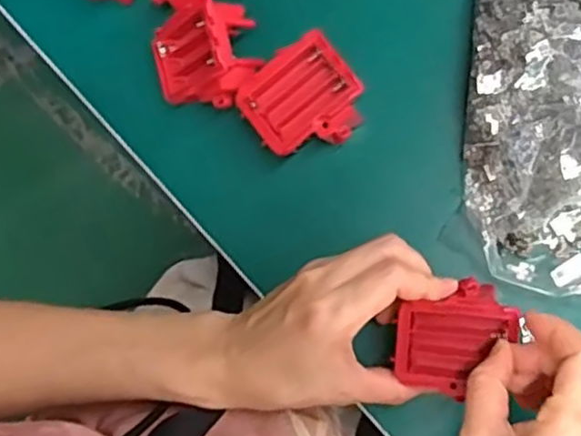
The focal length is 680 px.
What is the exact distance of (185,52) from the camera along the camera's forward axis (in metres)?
0.44

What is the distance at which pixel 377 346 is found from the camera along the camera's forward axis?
409mm

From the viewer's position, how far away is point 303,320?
356 millimetres

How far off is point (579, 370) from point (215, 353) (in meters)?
0.19

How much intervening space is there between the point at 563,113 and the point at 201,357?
248mm

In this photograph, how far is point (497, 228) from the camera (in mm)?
397

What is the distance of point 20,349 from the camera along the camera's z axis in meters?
0.42

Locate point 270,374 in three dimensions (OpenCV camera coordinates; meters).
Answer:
(-0.007, 0.081, 0.376)

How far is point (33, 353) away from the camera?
41.9 centimetres

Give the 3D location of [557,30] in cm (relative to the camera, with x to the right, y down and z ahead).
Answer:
(15.6, -11.0, 37.1)

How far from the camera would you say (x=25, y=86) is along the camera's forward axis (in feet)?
4.19

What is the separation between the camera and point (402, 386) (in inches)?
14.92

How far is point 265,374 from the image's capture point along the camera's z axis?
1.238 ft

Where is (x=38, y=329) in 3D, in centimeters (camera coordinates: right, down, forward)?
(-13.3, 5.9, 42.5)
